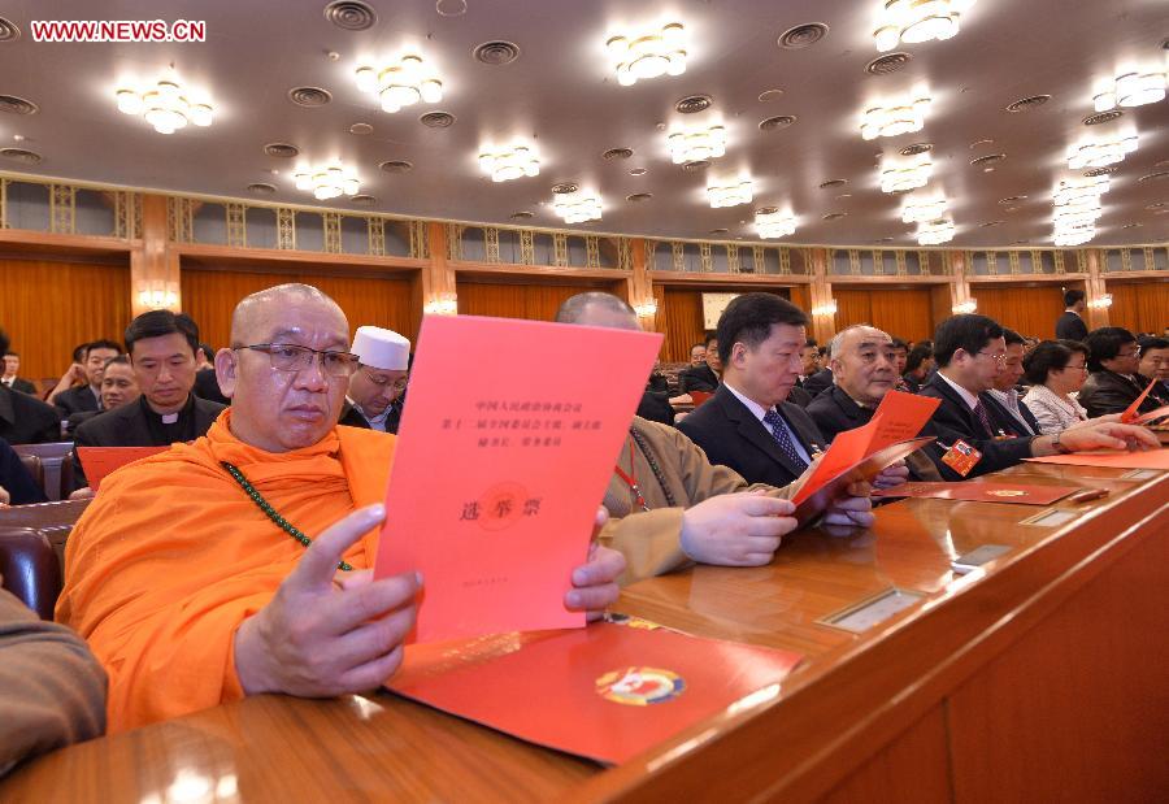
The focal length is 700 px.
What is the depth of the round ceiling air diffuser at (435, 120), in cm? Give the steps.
Endpoints: (419, 119), (455, 119)
Real size: about 31.3 cm
Size in the image = 455 - 419 = 36 px
Distance = focal length * real size / size in the image = 700 * 31.3 / 36 = 608.6 cm
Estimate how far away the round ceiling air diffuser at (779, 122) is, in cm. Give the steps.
Endpoints: (758, 127), (795, 118)
Real size: about 37.5 cm
Size in the image = sqrt((795 - 758)^2 + (127 - 118)^2) = 38 px
Distance = focal length * real size / size in the image = 700 * 37.5 / 38 = 690.8 cm
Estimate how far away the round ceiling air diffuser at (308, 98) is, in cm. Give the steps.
Endpoints: (289, 97), (331, 97)
Real size: about 34.0 cm
Size in the image = 331 - 289 = 42 px
Distance = focal length * real size / size in the image = 700 * 34.0 / 42 = 566.7 cm
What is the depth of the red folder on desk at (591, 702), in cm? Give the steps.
Endpoints: (389, 689), (796, 658)
Real size: about 32.8 cm
Size in the image = sqrt((796 - 389)^2 + (689 - 658)^2) = 408 px
Distance = focal length * real size / size in the image = 700 * 32.8 / 408 = 56.3 cm
